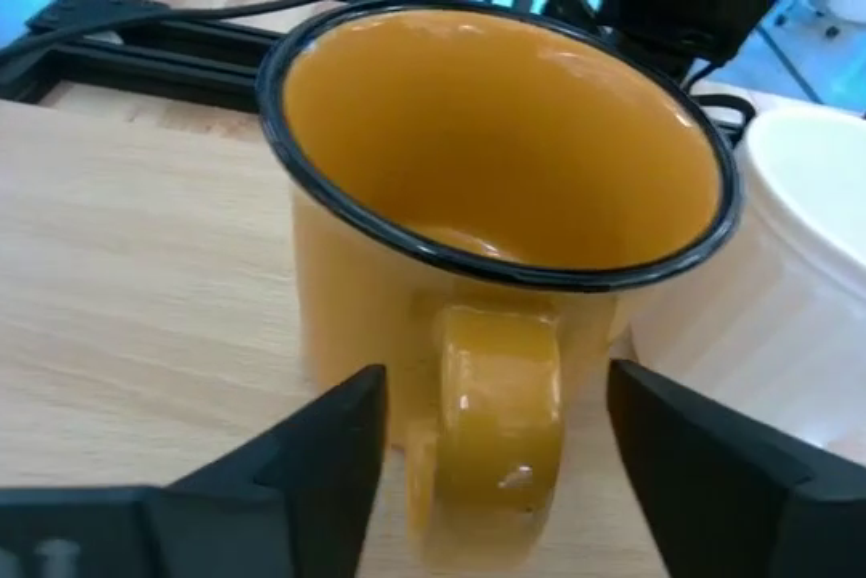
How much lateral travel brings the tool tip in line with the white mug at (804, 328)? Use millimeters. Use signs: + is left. -85
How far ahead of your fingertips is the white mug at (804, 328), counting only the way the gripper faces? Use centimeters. 3.0
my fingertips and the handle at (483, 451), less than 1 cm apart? no
